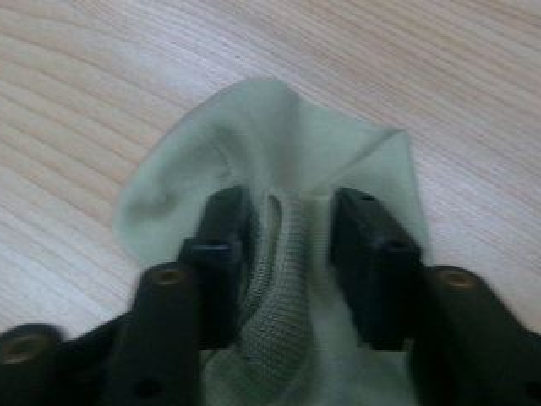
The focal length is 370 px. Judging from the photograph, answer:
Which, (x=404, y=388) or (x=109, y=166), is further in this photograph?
(x=109, y=166)

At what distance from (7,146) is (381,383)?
0.129 m

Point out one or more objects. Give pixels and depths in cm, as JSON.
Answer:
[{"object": "crumpled sock", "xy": [276, 170], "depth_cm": 9.4}]

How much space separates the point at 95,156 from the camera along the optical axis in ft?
0.373

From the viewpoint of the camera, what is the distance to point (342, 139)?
0.101m

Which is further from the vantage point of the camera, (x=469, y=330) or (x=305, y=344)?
(x=305, y=344)

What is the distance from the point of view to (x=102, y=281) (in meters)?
0.109

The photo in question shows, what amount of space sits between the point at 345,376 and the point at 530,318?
67 mm

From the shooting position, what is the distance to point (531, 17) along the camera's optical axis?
131mm

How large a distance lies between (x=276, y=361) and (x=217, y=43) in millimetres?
99

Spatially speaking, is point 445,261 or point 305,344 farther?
point 445,261

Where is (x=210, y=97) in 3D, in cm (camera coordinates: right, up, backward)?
(-2.0, 3.4, -11.9)

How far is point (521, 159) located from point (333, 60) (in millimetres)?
70

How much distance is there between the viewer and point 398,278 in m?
0.072

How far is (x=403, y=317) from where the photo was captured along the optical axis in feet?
0.244

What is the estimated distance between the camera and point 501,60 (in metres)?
0.128

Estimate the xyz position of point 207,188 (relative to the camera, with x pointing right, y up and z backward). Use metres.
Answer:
(-0.017, 0.004, -0.095)

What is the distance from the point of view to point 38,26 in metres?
0.119
